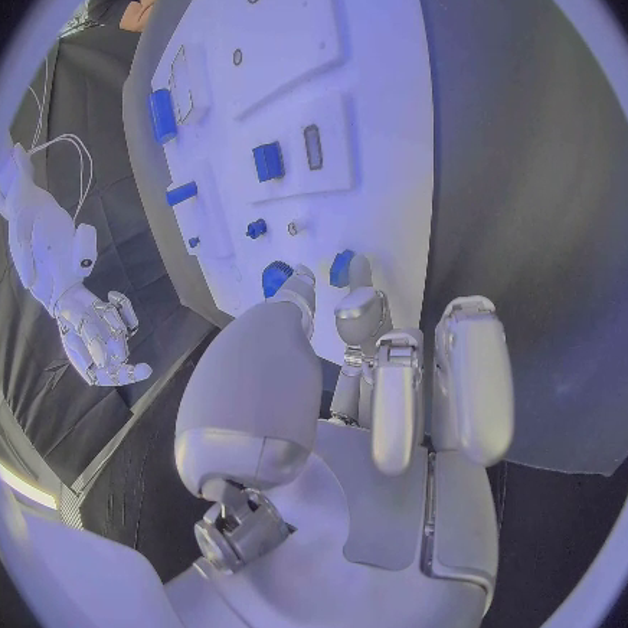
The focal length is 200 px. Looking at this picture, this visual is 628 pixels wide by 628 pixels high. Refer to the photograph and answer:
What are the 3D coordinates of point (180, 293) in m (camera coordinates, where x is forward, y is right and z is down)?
(0.574, -0.453, -0.056)

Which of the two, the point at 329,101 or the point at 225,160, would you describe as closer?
the point at 329,101

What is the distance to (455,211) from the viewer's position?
0.090 metres

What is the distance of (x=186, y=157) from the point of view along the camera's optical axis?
0.676 ft

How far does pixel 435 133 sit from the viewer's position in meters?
0.077

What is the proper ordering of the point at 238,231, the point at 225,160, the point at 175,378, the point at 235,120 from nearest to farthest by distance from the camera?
the point at 235,120, the point at 225,160, the point at 238,231, the point at 175,378

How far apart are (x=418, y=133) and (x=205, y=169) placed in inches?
8.72

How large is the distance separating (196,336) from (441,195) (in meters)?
1.545

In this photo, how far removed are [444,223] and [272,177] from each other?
0.392 ft

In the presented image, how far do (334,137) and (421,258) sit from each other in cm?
8.3

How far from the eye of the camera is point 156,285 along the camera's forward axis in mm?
902

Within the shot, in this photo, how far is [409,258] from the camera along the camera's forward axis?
0.118 metres

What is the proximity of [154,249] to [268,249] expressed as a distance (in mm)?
1053

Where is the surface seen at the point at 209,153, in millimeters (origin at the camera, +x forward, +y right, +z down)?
(178, -122, -147)

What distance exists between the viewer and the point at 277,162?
0.416 ft

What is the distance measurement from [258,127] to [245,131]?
0.064 feet

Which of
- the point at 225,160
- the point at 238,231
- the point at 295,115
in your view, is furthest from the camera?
the point at 238,231

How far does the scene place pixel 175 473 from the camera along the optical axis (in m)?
0.563

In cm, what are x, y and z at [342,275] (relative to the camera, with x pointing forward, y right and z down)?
(13.5, 2.0, -2.2)

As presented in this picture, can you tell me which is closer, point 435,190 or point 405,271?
point 435,190

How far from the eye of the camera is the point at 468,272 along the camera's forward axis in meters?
0.101

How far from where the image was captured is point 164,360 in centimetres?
106.6

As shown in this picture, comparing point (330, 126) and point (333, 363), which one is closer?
point (330, 126)
